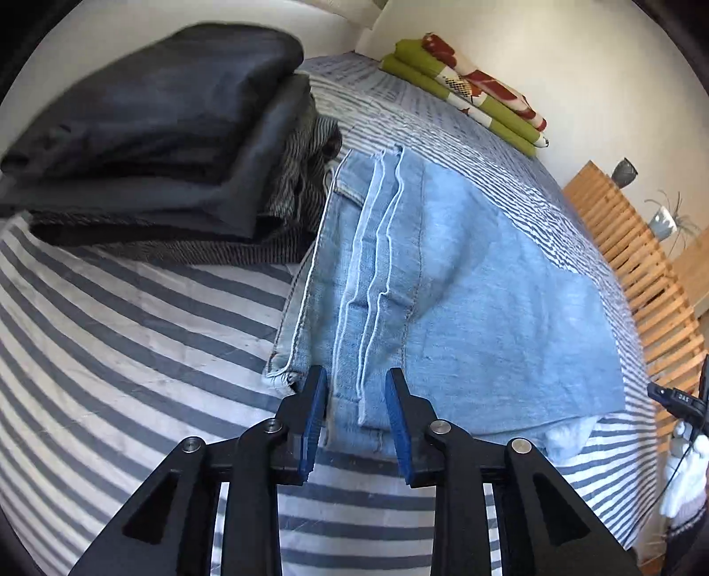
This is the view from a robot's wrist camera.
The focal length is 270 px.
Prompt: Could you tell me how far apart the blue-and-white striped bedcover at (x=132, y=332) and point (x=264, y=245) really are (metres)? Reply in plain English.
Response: Measured point to point, the blue-and-white striped bedcover at (x=132, y=332) and point (x=264, y=245) are 0.103 meters apart.

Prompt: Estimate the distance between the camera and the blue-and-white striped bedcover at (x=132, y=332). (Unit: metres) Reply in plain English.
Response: The blue-and-white striped bedcover at (x=132, y=332) sits 0.120 meters from the camera.

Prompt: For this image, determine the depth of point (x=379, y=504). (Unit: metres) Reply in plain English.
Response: Point (x=379, y=504) is at a depth of 0.124 meters.

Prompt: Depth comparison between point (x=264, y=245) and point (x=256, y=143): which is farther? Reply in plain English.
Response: Between point (x=256, y=143) and point (x=264, y=245), the one that lies farther from the camera is point (x=264, y=245).

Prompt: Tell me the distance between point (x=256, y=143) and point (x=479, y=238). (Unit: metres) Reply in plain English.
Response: In the real scene, point (x=256, y=143) and point (x=479, y=238) are separated by 0.198 meters, point to point.

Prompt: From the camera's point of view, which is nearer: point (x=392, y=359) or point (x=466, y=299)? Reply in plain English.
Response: When point (x=392, y=359) and point (x=466, y=299) are compared by distance to the camera, the closer is point (x=392, y=359).

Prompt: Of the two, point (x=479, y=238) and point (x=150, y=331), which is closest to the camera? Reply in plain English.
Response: Of point (x=479, y=238) and point (x=150, y=331), the lower depth value goes to point (x=150, y=331).

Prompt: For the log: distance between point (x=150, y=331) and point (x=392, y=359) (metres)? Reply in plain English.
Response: Measured point to point, point (x=150, y=331) and point (x=392, y=359) are 0.142 meters apart.

